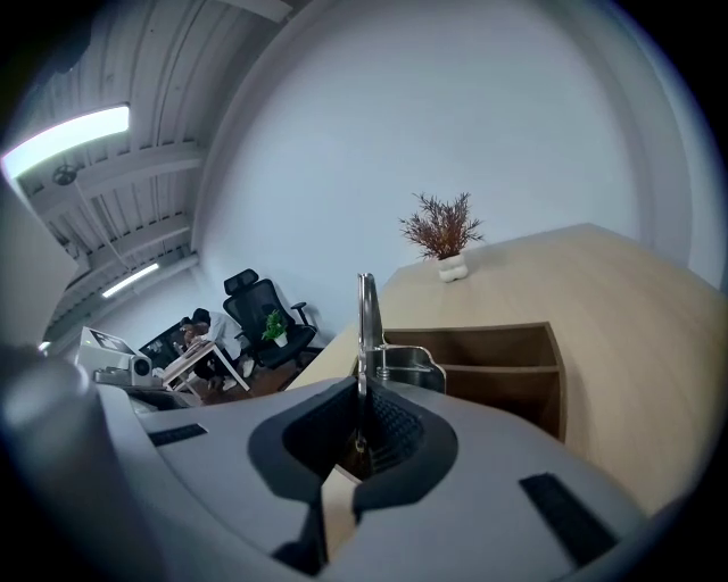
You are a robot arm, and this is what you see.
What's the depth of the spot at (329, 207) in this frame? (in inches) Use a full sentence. Relative to the camera, the spot at (329, 207) sits at a depth of 37.6in.
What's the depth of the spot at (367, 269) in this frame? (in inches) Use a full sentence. Relative to the camera, the spot at (367, 269) sits at a depth of 41.1in.
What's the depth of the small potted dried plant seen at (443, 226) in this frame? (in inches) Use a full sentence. Relative to the camera, the small potted dried plant seen at (443, 226) sits at a depth of 17.2in.
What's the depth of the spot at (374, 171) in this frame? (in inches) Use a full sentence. Relative to the camera, the spot at (374, 171) sits at a depth of 29.0in.
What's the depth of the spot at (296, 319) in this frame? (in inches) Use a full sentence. Relative to the camera, the spot at (296, 319) sits at a depth of 65.3in.
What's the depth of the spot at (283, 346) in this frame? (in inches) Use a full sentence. Relative to the camera, the spot at (283, 346) sits at a depth of 49.6in.
